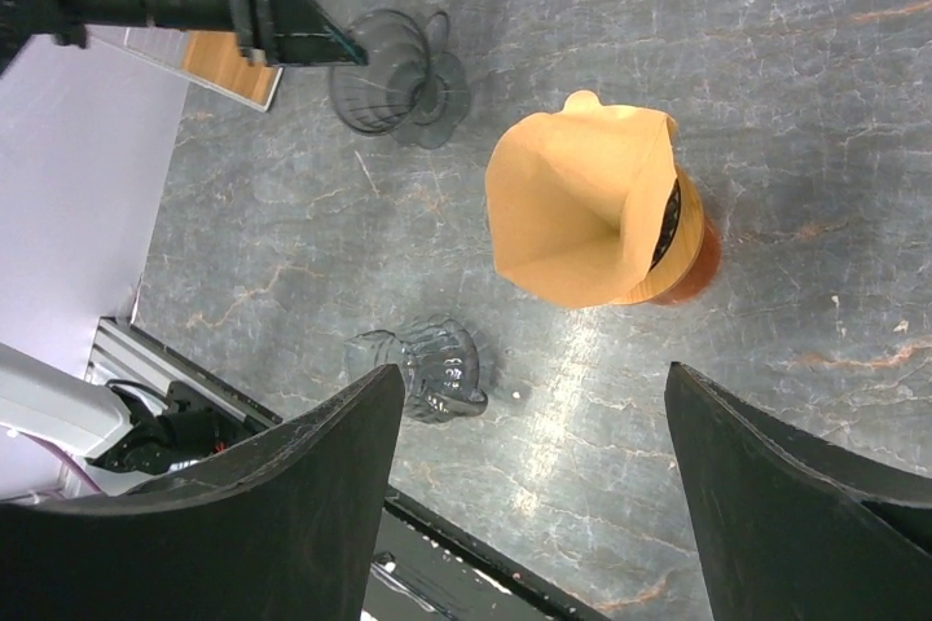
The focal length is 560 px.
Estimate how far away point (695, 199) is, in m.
0.339
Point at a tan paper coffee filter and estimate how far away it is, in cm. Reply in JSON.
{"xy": [581, 167], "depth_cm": 32.3}
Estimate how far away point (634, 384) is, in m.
0.492
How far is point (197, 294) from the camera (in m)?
0.759
